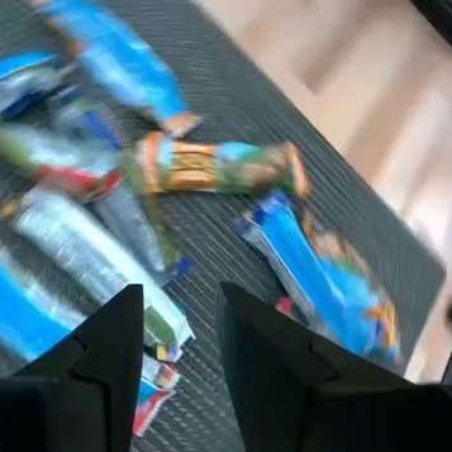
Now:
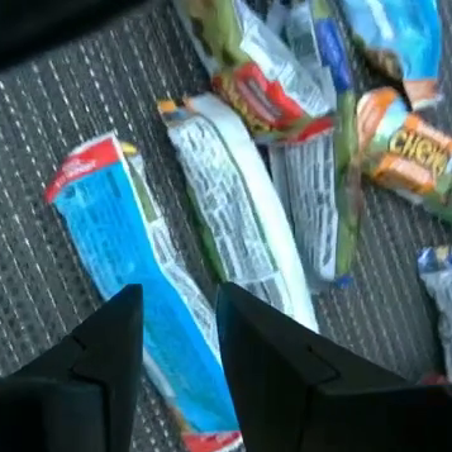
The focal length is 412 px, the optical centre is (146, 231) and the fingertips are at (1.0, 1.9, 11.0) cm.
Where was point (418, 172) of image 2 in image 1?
[198, 174]
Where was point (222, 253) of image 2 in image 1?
[89, 286]
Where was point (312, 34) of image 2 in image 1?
[80, 126]
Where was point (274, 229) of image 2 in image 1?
[114, 256]
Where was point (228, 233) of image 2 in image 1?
[86, 272]
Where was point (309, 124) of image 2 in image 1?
[105, 180]
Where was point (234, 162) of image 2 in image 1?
[68, 224]
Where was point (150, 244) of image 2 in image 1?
[33, 303]
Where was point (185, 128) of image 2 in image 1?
[27, 216]
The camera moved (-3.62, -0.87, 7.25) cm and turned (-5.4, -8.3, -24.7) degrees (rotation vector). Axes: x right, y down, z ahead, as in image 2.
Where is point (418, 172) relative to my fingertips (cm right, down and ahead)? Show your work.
Match in image 1: (198, 174)
Lens distortion: small
With the camera's turn undone = (198, 174) rotated by (5.4, 8.3, 24.7) degrees = (288, 174)
Parallax in x = 288 − 418 = -130 px
Pixels from centre = 288 − 146 = 142 px
Depth = (focal length × move right − pixels from centre × move ahead) ÷ parallax = (412 × (-3.62) − 142 × 7.25) ÷ (-130) = (-1491.44 − 1029.5) ÷ (-130) = -2520.94 ÷ (-130) = 19.4 cm
Right of the camera ≈ 13.0 cm
Down from the camera ≈ -2.8 cm
From the fingertips = (right, down, depth) − fingertips = (13.0, -2.8, 19.4) − (1.0, 1.9, 11.0) = (12.0, -4.7, 8.4) cm
Between the fingers? no
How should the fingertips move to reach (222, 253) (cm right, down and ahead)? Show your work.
Match in image 1: (89, 286)
Lens distortion: small
With the camera's turn undone = (89, 286) rotated by (5.4, 8.3, 24.7) degrees = (138, 232)
Parallax in x = 138 − 222 = -84 px
Pixels from centre = 138 − 146 = -8 px
Depth = (focal length × move right − pixels from centre × move ahead) ÷ parallax = (412 × (-3.62) − (-8) × 7.25) ÷ (-84) = (-1491.44 − (-58)) ÷ (-84) = -1433.44 ÷ (-84) = 17.1 cm
Right of the camera = (x − centre x) × depth ÷ focal length = (222 − 146) × 17.1 ÷ 412 = 3.2 cm
Down from the camera = (y − centre y) × depth ÷ focal length = (253 − 231) × 17.1 ÷ 412 = 0.9 cm
From the fingertips = (right, down, depth) − fingertips = (3.2, 0.9, 17.1) − (1.0, 1.9, 11.0) = (2.2, -1.0, 6.1) cm
Between the fingers? no
